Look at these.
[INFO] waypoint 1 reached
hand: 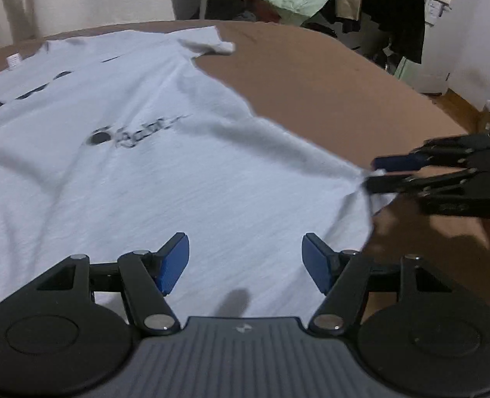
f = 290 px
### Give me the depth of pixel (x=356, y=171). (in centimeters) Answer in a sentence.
From the viewpoint of this photo, pixel (x=356, y=171) is 26 cm away.

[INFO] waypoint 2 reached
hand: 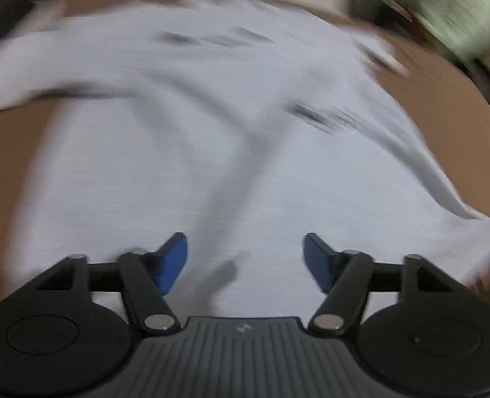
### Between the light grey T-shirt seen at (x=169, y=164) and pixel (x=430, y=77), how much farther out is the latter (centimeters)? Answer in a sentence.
Behind the light grey T-shirt seen at (x=169, y=164), at a greater camera distance, sits pixel (x=430, y=77), by 28 cm.

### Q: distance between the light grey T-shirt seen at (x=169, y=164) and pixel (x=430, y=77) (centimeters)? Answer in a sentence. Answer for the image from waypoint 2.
The actual distance between the light grey T-shirt seen at (x=169, y=164) and pixel (x=430, y=77) is close to 59 cm.

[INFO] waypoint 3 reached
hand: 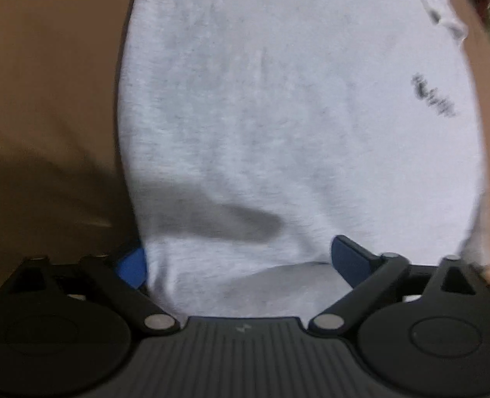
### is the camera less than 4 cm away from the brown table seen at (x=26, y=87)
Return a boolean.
false

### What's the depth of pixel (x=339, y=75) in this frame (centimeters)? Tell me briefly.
Pixel (x=339, y=75) sits 19 cm from the camera.

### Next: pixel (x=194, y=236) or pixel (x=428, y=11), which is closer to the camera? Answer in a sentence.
Looking at pixel (x=194, y=236) and pixel (x=428, y=11), the camera sits closer to pixel (x=194, y=236).

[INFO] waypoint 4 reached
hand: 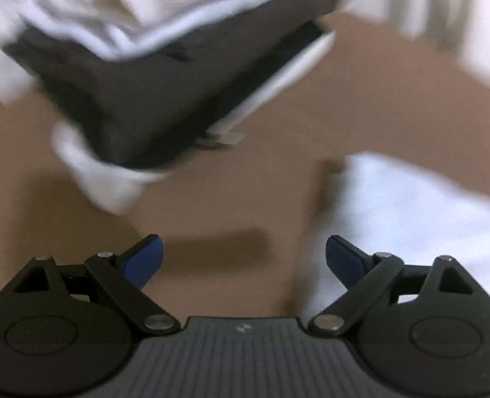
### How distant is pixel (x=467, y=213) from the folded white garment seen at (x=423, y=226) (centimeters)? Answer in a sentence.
The real-world distance between the folded white garment seen at (x=423, y=226) and pixel (x=467, y=213) is approximately 7 cm.

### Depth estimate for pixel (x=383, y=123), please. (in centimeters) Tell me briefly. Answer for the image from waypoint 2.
The distance between the lens and pixel (x=383, y=123) is 31 cm.

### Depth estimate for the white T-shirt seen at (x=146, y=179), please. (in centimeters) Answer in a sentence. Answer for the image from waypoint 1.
The distance between the lens and the white T-shirt seen at (x=146, y=179) is 22 cm.

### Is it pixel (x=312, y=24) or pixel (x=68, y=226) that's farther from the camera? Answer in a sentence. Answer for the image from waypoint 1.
Between pixel (x=312, y=24) and pixel (x=68, y=226), the greater distance from the camera belongs to pixel (x=312, y=24).

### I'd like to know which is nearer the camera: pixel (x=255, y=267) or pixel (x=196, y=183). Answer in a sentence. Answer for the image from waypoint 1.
Measured from the camera, the closer of pixel (x=255, y=267) and pixel (x=196, y=183) is pixel (x=255, y=267).

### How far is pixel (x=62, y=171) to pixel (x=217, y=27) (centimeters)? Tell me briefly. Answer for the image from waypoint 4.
Going straight from pixel (x=62, y=171) to pixel (x=217, y=27) covers 18 cm.

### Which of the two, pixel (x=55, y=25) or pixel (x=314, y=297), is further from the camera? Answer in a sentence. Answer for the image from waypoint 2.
As for pixel (x=55, y=25) and pixel (x=314, y=297), the farther away is pixel (x=55, y=25).

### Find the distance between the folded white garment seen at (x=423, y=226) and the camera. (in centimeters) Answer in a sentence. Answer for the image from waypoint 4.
By my estimate, the folded white garment seen at (x=423, y=226) is 20 cm from the camera.

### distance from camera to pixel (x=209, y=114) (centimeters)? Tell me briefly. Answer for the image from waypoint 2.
Along the camera's viewing axis, pixel (x=209, y=114) is 25 cm out.

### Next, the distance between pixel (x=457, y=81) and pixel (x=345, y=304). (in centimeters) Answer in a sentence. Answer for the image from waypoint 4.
A string stretched from pixel (x=457, y=81) to pixel (x=345, y=304) would measure 55 cm.

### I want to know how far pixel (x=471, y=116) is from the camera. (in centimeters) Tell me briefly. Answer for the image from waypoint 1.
The distance between the lens and pixel (x=471, y=116) is 253 cm.

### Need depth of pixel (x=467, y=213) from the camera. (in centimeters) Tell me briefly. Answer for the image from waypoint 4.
The scene depth at pixel (x=467, y=213) is 21 cm.

